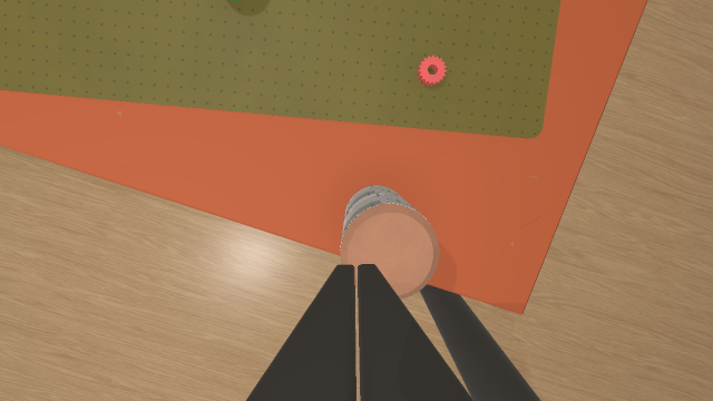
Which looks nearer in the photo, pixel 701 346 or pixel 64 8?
pixel 64 8

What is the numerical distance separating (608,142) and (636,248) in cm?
33.2

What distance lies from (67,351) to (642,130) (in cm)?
182.1

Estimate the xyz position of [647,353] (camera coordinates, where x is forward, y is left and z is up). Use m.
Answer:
(1.198, -0.895, -0.470)

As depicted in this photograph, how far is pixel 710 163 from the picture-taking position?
113.2 centimetres

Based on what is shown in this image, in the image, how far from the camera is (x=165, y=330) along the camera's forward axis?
46.37 inches

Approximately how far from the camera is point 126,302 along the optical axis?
1167 mm

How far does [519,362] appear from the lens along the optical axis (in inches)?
47.18

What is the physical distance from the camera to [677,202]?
1145 millimetres

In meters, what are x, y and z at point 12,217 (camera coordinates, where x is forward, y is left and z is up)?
(1.135, 1.000, -0.050)

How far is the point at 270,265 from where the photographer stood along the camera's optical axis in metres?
1.157

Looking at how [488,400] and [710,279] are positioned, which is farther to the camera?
[710,279]

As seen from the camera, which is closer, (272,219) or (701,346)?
(272,219)

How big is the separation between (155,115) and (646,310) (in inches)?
55.58

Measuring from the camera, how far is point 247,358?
1.190m

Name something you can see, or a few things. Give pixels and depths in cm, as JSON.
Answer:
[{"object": "gear", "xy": [435, 66], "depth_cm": 31.4}, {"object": "can", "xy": [389, 240], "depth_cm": 20.3}]

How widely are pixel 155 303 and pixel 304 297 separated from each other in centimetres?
44.7

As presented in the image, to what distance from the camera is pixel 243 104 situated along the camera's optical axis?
325 millimetres
